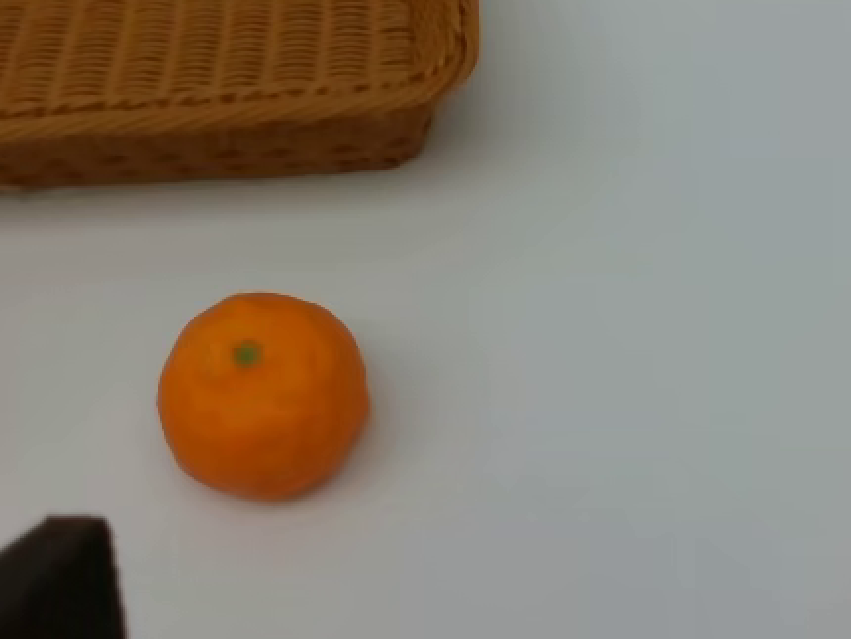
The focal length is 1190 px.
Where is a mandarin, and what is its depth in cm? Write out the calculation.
Position in the image: (264, 394)
Edge pixels: (168, 360), (361, 432)
Apparent size = sqrt((361 - 168)^2 + (432 - 360)^2) = 206 px
Actual size: about 7.3 cm
Depth = focal length * actual size / apparent size = 1190 * 7.3 / 206 = 42.2 cm
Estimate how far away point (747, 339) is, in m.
0.48
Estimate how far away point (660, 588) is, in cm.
40.5
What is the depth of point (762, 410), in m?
0.45
